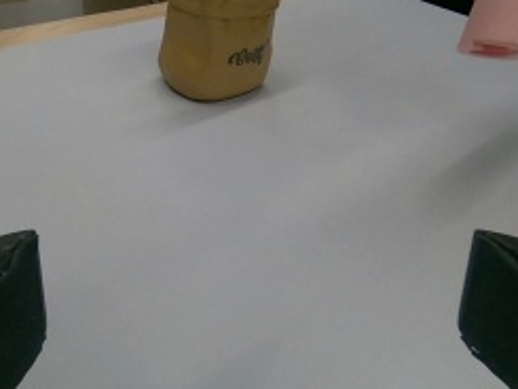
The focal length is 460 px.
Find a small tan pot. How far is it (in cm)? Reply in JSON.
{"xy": [214, 58], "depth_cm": 31.2}
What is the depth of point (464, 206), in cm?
26.3
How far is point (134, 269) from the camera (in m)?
0.207
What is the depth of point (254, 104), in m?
0.337
